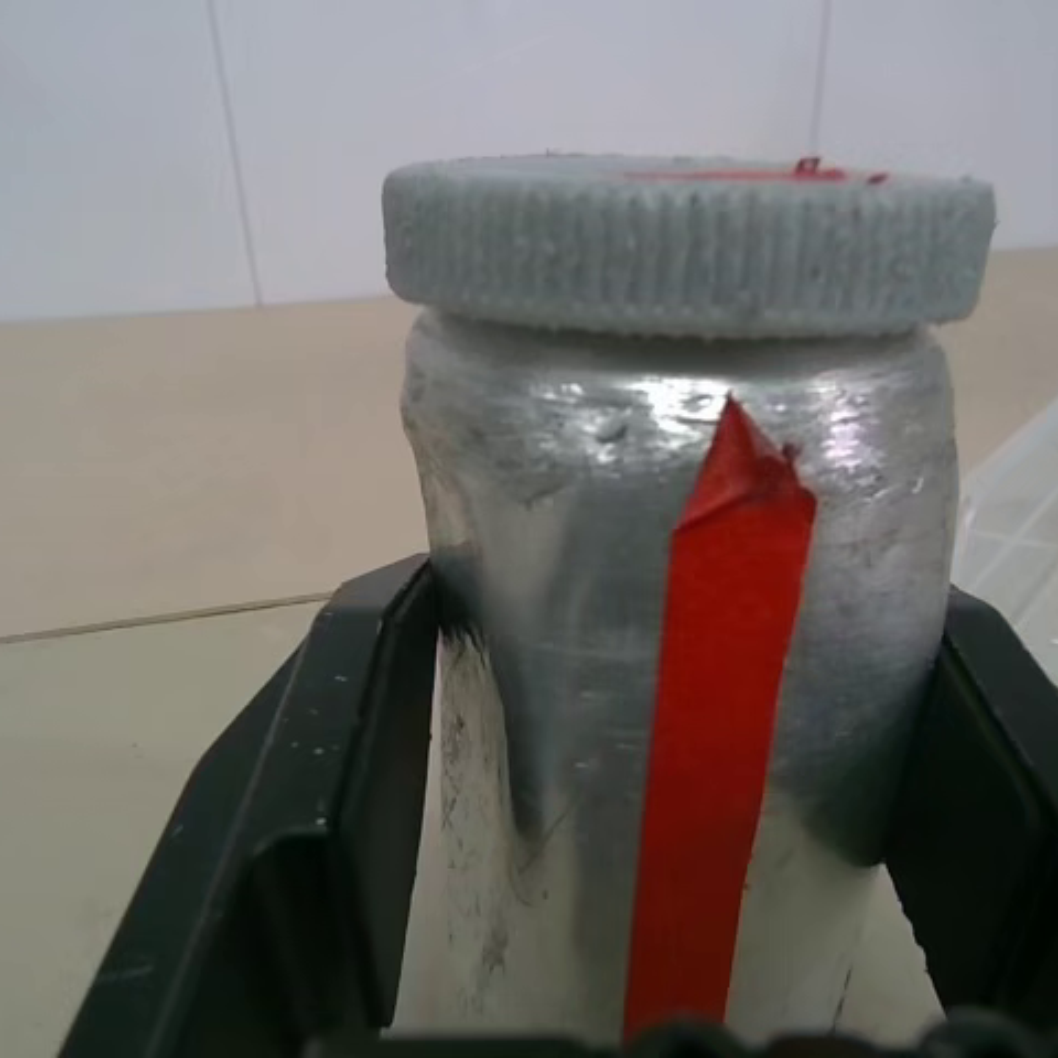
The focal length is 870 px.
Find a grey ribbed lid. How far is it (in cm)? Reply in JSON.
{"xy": [686, 241], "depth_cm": 5.7}
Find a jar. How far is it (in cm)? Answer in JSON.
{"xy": [675, 706], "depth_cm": 6.5}
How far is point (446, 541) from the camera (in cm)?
7.5
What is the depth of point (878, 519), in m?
0.064
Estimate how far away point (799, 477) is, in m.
0.062
